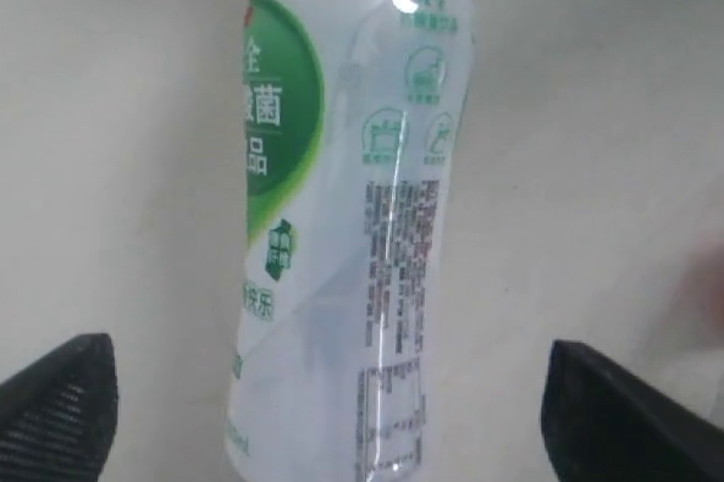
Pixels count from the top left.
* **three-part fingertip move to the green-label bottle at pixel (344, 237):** 0cm right, then 2cm up, then 4cm forward.
